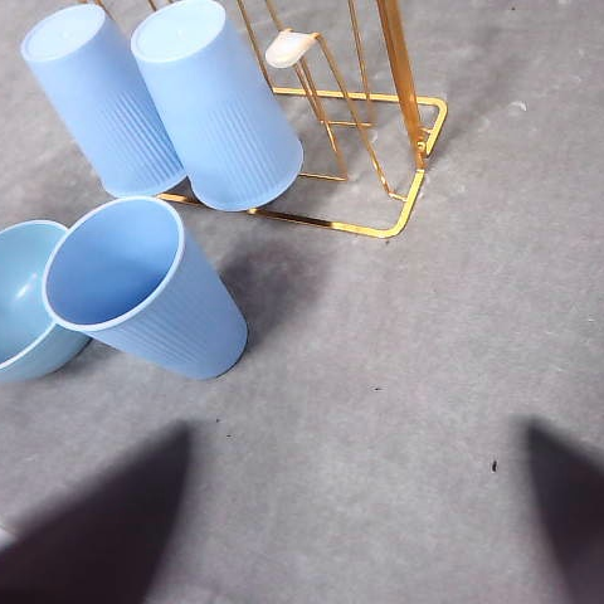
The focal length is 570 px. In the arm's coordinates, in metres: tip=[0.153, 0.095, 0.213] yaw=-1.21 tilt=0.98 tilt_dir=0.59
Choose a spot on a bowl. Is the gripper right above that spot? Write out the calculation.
Bowl: pixel (1, 334)
Going straight down, the gripper lands at: (483, 568)
Gap right in the image ≈ -0.332 m
Gap up in the image ≈ 0.167 m
Image right, in the arm's axes = (cos(yaw), sin(yaw)) = (cos(-1.21), sin(-1.21)) = (0.353, -0.936)
Image up, in the arm's axes = (-sin(yaw), cos(yaw)) = (0.936, 0.353)
Move = gap right · image right + gap up · image up = -0.332 · (0.353, -0.936) + 0.167 · (0.936, 0.353) = (0.039, 0.370) m
New position = tip + move = (0.153, 0.095) + (0.039, 0.370) = (0.192, 0.465) m
Length of the move = √(0.039² + 0.370²) = 0.372 m
Lined up (within 0.02 m)? 0.372 ≥ 0.02, so no
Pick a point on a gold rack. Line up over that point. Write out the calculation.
Gold rack: pixel (420, 135)
Going straight down, the gripper lands at: (483, 568)
Gap right in the image ≈ -0.007 m
Gap up in the image ≈ 0.269 m
Image right, in the arm's axes = (cos(yaw), sin(yaw)) = (cos(-1.21), sin(-1.21)) = (0.353, -0.936)
Image up, in the arm's axes = (-sin(yaw), cos(yaw)) = (0.936, 0.353)
Move = gap right · image right + gap up · image up = -0.007 · (0.353, -0.936) + 0.269 · (0.936, 0.353) = (0.249, 0.102) m
New position = tip + move = (0.153, 0.095) + (0.249, 0.102) = (0.402, 0.197) m
Length of the move = √(0.249² + 0.102²) = 0.269 m
Lined up before the move (within 0.02 m)? 0.269 ≥ 0.02, so no
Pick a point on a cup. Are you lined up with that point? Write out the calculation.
Cup: pixel (237, 144)
Going straight down, the gripper lands at: (483, 568)
Gap right in the image ≈ -0.110 m
Gap up in the image ≈ 0.230 m
Image right, in the arm's axes = (cos(yaw), sin(yaw)) = (cos(-1.21), sin(-1.21)) = (0.353, -0.936)
Image up, in the arm's axes = (-sin(yaw), cos(yaw)) = (0.936, 0.353)
Move = gap right · image right + gap up · image up = -0.110 · (0.353, -0.936) + 0.230 · (0.936, 0.353) = (0.176, 0.184) m
New position = tip + move = (0.153, 0.095) + (0.176, 0.184) = (0.329, 0.279) m
Length of the move = √(0.176² + 0.184²) = 0.255 m
Lined up (within 0.02 m)? 0.255 ≥ 0.02, so no
